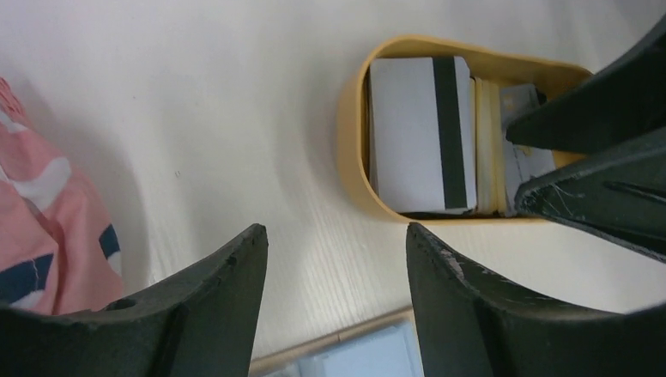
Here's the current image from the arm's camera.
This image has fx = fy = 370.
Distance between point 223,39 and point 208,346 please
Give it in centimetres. Somewhere around 17 centimetres.
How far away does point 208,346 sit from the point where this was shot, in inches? That's 3 inches.
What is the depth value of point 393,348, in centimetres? Roughly 21 centimetres from the viewpoint.
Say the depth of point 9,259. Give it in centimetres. Depth: 13 centimetres.
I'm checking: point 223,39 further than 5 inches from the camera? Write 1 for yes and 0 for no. 1
